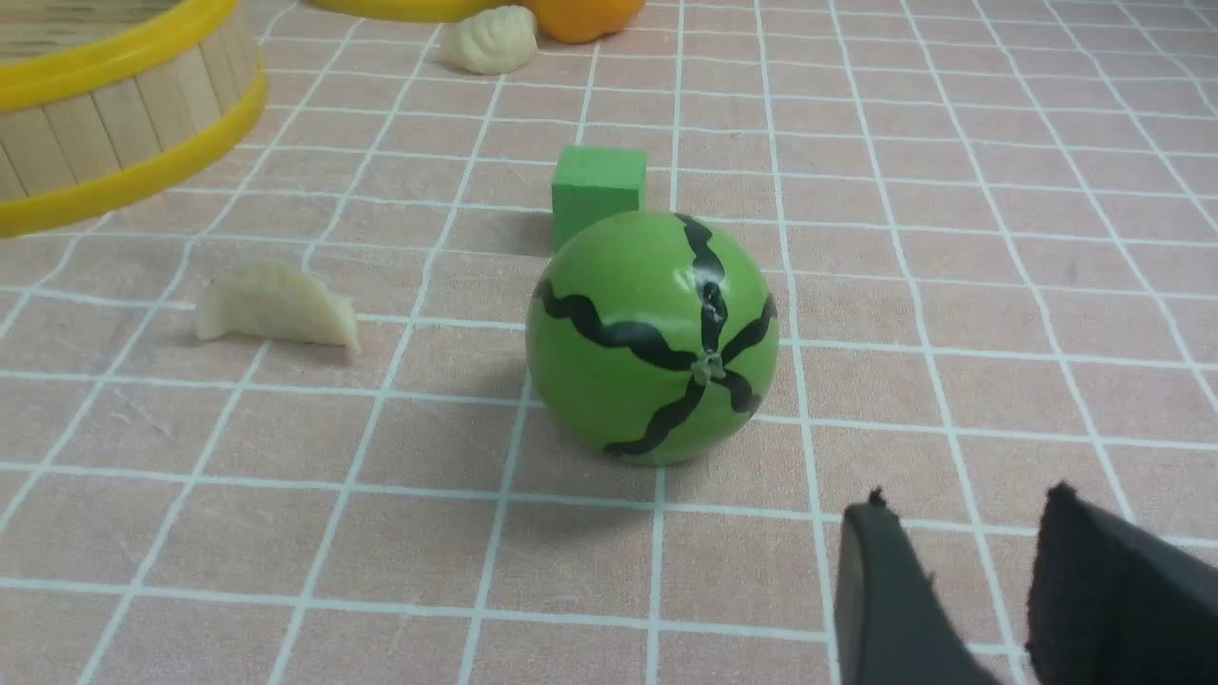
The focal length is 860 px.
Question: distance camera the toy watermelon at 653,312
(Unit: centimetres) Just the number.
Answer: 23.2

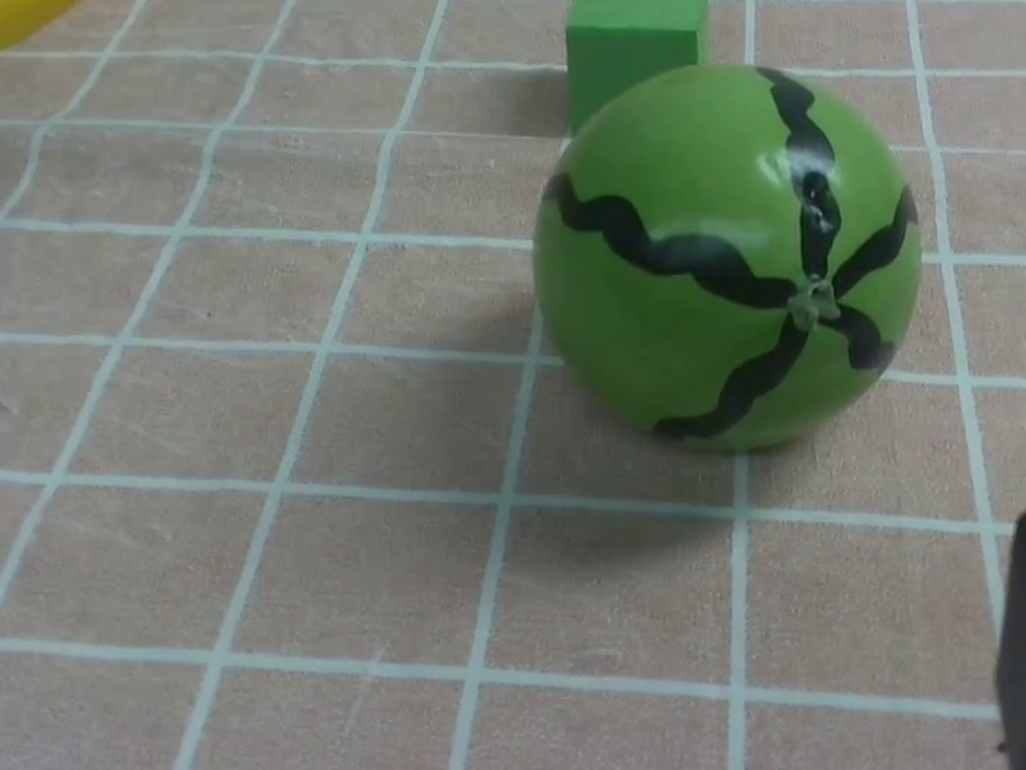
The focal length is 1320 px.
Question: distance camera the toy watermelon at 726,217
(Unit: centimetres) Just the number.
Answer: 23.4

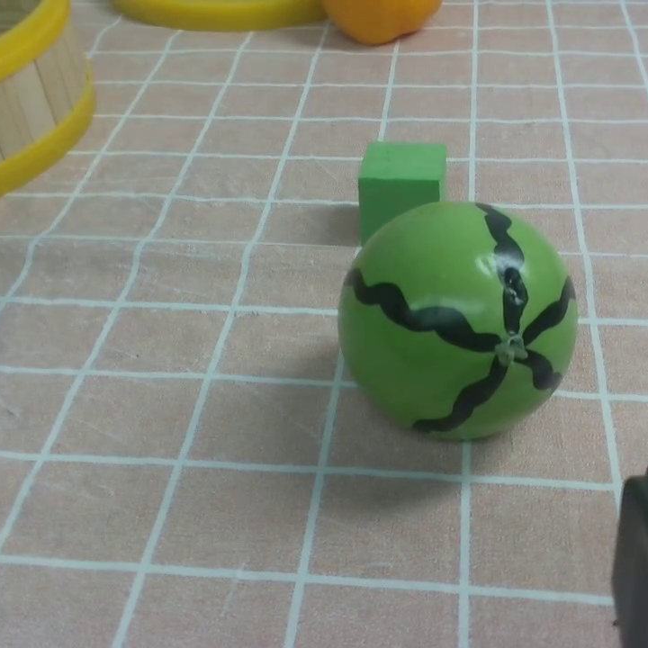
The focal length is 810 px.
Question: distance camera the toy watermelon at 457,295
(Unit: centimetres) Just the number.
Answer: 23.5

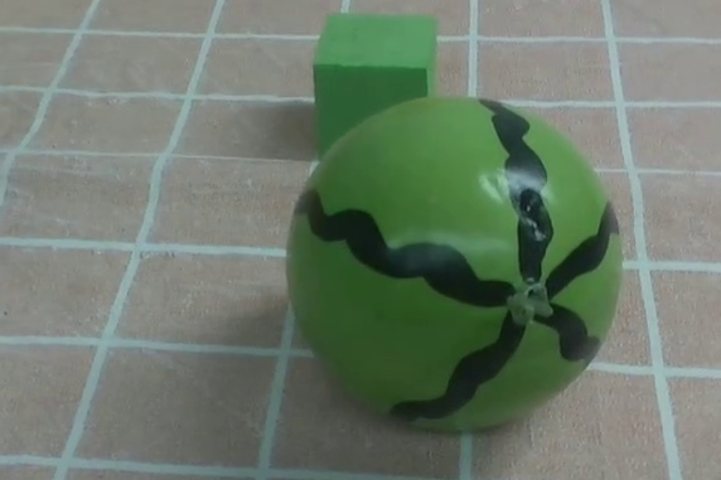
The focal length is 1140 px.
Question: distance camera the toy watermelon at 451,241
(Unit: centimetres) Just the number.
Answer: 23.4

